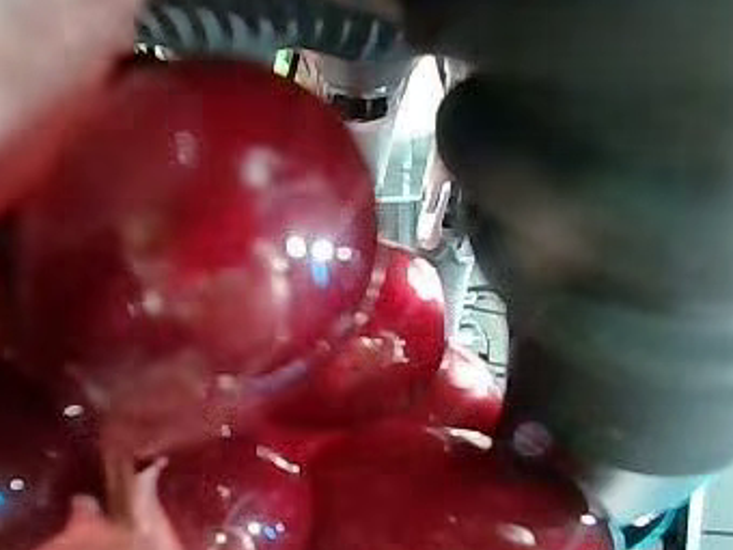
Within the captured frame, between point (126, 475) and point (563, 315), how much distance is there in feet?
0.164

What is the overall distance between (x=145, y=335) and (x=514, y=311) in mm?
38

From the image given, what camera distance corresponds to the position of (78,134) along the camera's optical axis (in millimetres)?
67

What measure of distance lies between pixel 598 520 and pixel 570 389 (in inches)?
0.64

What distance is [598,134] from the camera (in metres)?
0.056

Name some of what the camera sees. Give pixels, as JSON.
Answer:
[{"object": "red grapes", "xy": [208, 253]}]

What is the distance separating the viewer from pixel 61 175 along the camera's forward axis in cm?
6.6

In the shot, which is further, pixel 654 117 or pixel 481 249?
pixel 481 249

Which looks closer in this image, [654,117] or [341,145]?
[654,117]

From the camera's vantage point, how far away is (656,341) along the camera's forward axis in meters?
0.066

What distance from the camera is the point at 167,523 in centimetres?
7.4

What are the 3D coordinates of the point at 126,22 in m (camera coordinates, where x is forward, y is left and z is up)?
(0.064, 0.022, 0.022)

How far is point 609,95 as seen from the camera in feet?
0.178

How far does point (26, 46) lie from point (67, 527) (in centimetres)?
4.7

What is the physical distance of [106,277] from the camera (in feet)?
0.211

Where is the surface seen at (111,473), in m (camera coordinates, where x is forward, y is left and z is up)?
(0.072, 0.029, -0.022)

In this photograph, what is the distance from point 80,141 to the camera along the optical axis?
67mm
